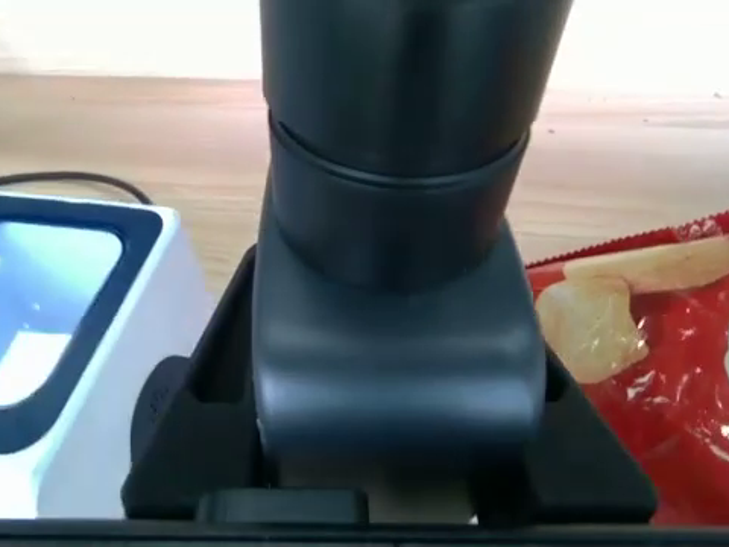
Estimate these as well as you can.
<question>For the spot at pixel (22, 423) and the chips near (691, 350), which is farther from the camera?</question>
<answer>That's the chips near (691, 350).</answer>
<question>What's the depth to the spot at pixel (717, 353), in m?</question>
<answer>The camera is 0.145 m from the spot at pixel (717, 353).</answer>
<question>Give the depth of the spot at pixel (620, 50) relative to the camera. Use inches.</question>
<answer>About 14.3 in.</answer>
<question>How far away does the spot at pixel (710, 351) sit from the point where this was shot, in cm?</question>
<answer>It's 14.6 cm away.</answer>
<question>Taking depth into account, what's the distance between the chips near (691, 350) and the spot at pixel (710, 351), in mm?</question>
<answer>About 4 mm.</answer>
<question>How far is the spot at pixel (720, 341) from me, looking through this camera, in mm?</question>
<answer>About 147 mm.</answer>
